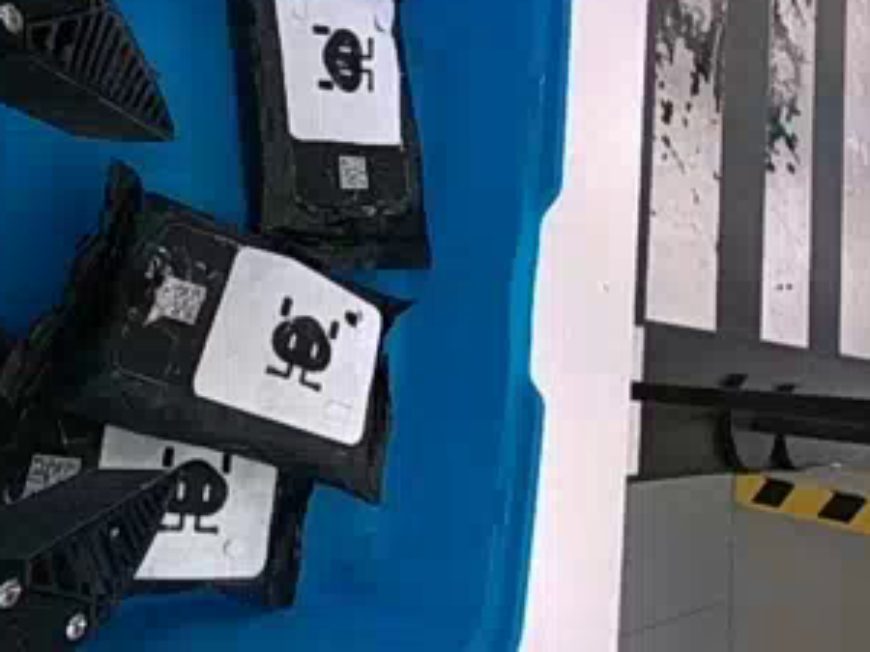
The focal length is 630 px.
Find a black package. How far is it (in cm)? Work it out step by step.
Position in the image: (207, 346)
Edge pixels: (190, 442), (247, 235)
Span in pixels = √((247 - 190)² + (442 - 235)²) = 215 px
True span ≈ 7.3 cm
Depth = focal length × true span / span in pixels = 630 × 7.3 / 215 = 21.4 cm
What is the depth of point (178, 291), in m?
0.205
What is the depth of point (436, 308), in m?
0.293
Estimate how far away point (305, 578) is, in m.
0.274
